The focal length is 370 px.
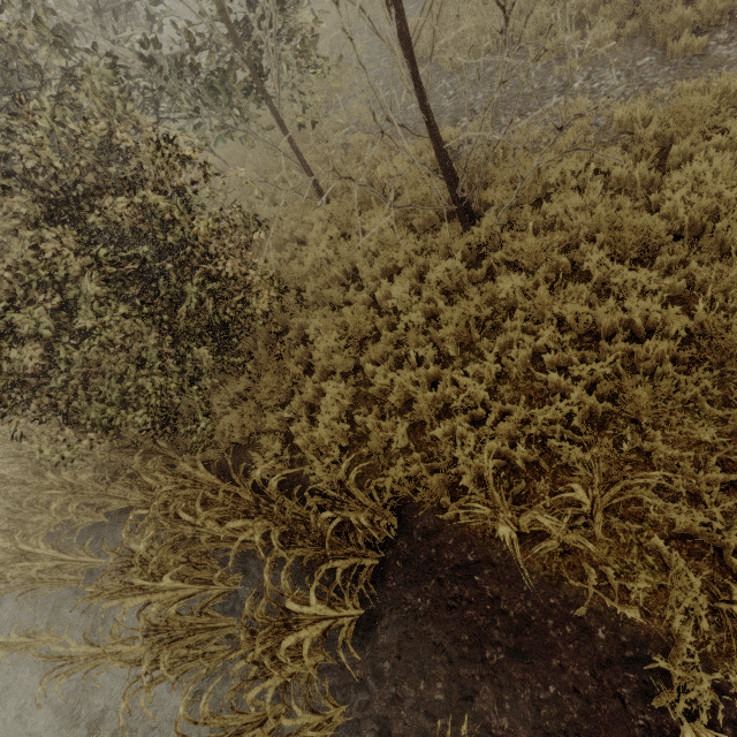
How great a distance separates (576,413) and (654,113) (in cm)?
501

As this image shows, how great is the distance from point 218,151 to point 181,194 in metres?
10.5

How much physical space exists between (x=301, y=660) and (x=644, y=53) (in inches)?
428

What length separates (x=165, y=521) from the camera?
158 inches

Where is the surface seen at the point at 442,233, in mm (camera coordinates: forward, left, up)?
(6012, -1212, 2207)

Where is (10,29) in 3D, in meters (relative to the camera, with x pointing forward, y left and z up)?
(3.95, 3.83, 3.63)

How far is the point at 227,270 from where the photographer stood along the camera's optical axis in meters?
5.14

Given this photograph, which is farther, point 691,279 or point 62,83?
point 62,83

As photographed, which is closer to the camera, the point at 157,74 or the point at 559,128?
the point at 559,128

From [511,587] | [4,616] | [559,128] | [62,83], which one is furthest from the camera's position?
[4,616]

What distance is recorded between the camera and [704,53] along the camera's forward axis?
614 centimetres

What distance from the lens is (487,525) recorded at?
4.08 meters

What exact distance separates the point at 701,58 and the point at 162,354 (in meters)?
9.90

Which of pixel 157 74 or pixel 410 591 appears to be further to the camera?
pixel 157 74

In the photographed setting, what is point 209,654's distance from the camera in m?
4.26

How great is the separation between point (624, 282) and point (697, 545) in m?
3.10

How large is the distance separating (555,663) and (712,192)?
541 cm

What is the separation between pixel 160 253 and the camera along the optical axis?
192 inches

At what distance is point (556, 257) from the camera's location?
16.5 feet

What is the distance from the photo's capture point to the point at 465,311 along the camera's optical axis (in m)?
4.84

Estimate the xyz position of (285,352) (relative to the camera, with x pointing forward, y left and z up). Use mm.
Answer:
(6453, 1462, 272)

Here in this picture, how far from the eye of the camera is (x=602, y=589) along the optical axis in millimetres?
3416

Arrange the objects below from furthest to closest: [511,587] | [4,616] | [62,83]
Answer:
[4,616], [62,83], [511,587]
